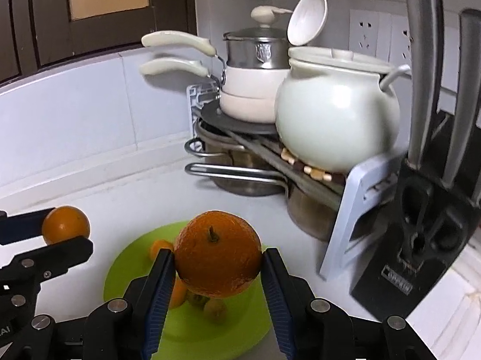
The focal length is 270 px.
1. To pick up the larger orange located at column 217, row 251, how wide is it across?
I'd estimate 1.4 inches.
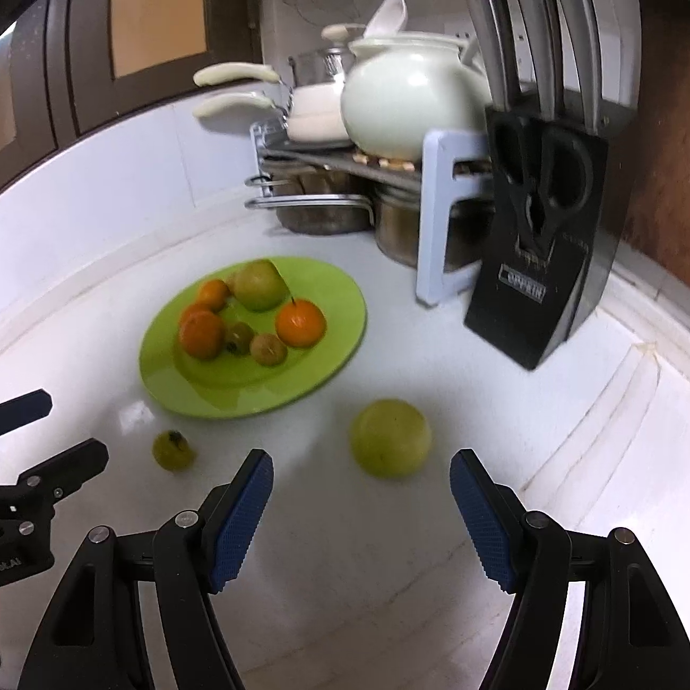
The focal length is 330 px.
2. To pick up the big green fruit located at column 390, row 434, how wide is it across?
I'd estimate 1.9 inches.
